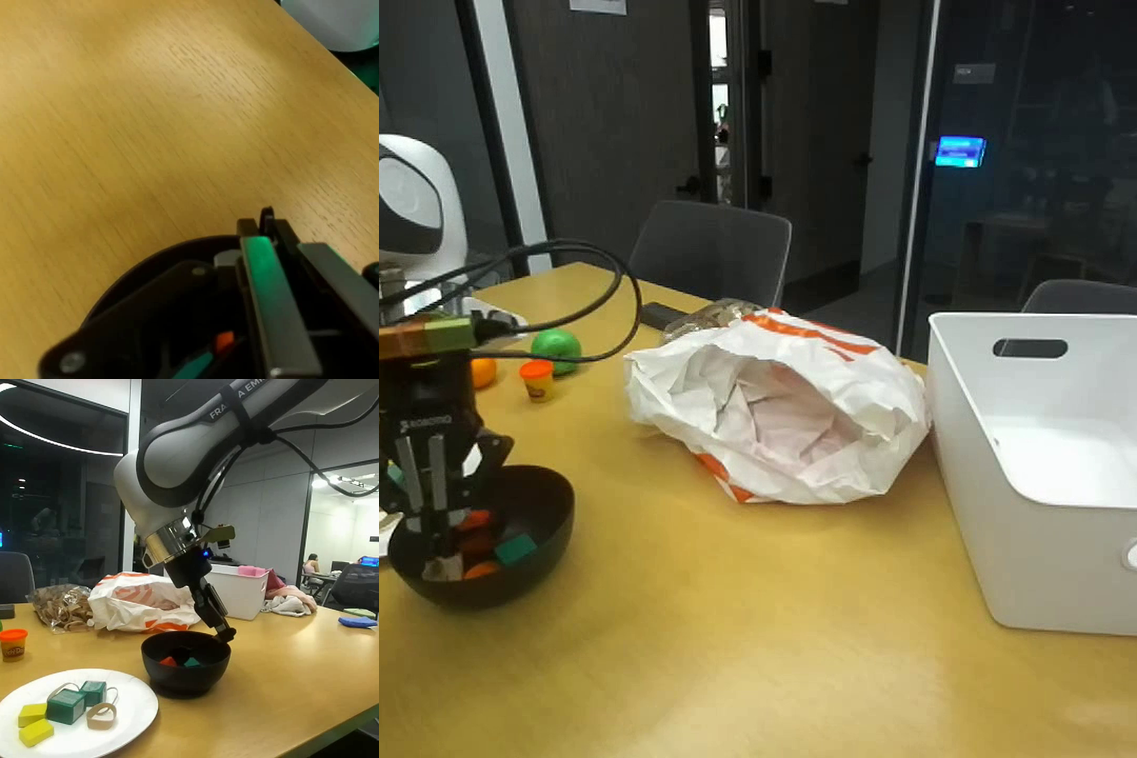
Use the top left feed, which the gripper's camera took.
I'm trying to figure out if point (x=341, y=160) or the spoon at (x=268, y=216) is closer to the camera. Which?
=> The spoon at (x=268, y=216).
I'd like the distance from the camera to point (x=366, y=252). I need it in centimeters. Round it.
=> ~26 centimeters.
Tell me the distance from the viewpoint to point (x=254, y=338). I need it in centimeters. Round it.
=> ~9 centimeters.
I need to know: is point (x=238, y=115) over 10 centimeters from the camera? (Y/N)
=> Y.
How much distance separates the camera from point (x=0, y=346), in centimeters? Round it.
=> ~26 centimeters.
